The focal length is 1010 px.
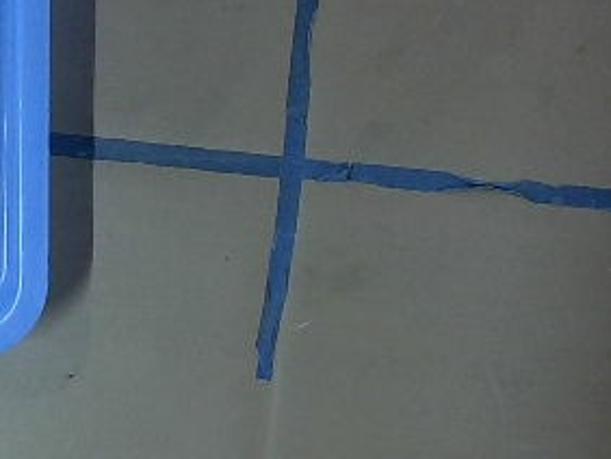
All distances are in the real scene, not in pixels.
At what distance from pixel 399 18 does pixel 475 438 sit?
202 mm

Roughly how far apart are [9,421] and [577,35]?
319 millimetres

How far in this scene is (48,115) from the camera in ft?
1.40

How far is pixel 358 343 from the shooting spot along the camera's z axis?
480 mm

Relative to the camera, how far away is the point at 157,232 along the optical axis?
0.47m

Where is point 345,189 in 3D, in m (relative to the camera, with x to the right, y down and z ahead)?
(0.018, -0.018, 0.469)

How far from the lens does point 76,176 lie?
1.510ft

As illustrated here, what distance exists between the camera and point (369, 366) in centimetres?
48.2

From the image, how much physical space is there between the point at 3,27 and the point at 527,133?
242 mm

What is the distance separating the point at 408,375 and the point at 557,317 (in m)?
0.08

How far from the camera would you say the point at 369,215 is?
0.47 m

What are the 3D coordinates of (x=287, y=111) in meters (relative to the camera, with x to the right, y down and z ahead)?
(-0.009, -0.054, 0.462)

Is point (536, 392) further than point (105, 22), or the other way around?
point (536, 392)

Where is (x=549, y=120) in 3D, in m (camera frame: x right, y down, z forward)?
(0.111, -0.050, 0.470)

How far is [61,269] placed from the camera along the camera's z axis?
0.47m

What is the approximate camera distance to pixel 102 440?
0.48 metres

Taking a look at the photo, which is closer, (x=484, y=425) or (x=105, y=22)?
(x=105, y=22)

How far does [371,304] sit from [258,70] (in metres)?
0.12

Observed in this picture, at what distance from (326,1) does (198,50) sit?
61 mm

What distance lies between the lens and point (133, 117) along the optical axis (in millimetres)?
458
